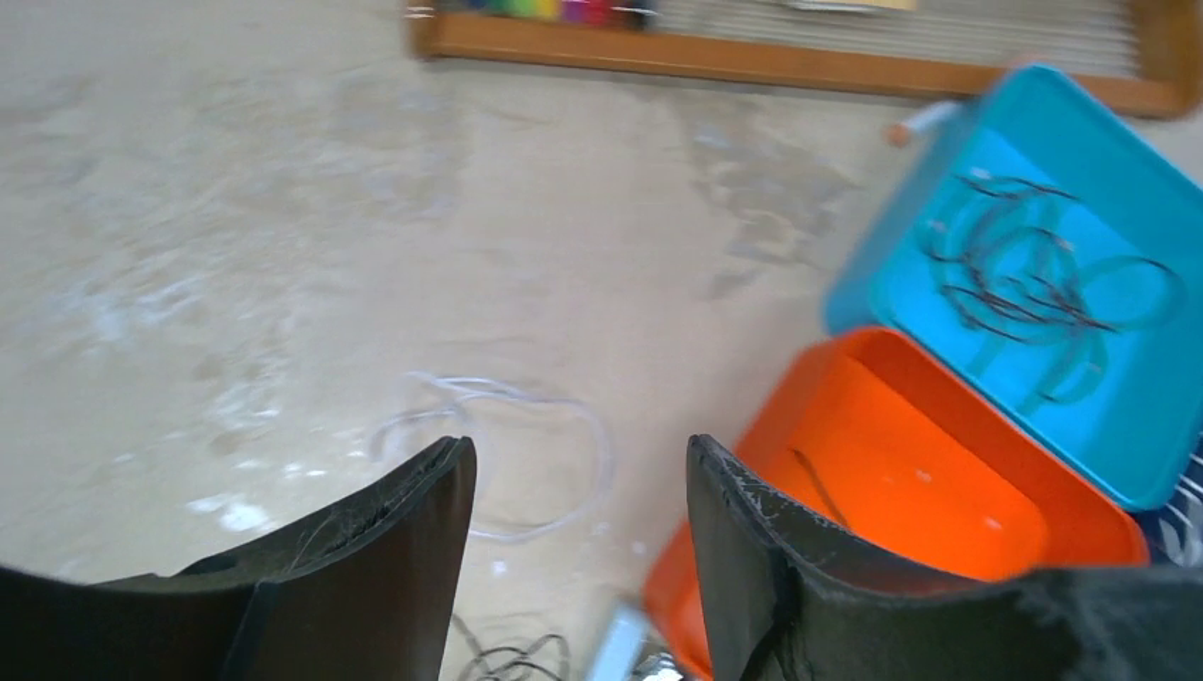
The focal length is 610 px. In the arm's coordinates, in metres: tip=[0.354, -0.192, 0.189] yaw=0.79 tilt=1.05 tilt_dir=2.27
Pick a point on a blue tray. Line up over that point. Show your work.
Blue tray: at (1095, 389)
Where the gripper would land: (539, 464)
Offset right in the image ~ 0.339 m
Offset up in the image ~ 0.047 m
Image right, in the arm's axes = (cos(yaw), sin(yaw)) = (cos(0.79), sin(0.79)) = (0.704, 0.710)
Image up, in the arm's axes = (-sin(yaw), cos(yaw)) = (-0.710, 0.704)
Move = offset right * image right + offset up * image up = 0.339 * (0.704, 0.710) + 0.047 * (-0.710, 0.704) = (0.205, 0.274) m
Goal = tip + move = (0.354, -0.192) + (0.205, 0.274) = (0.559, 0.082) m
Length of the move = sqrt(0.205**2 + 0.274**2) = 0.342 m
Lined up to begin with (within 0.02 m)? 0.342 >= 0.02, so no
